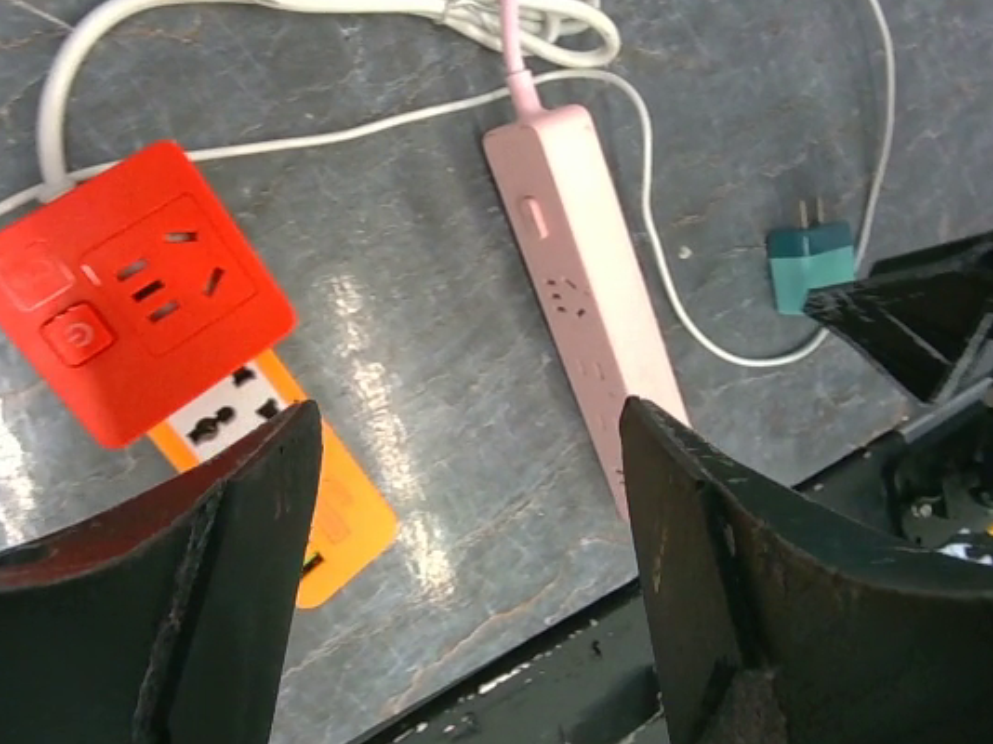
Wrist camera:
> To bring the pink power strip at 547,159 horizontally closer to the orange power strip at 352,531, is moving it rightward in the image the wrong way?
yes
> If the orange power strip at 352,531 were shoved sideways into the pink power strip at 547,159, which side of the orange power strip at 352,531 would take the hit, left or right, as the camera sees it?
right
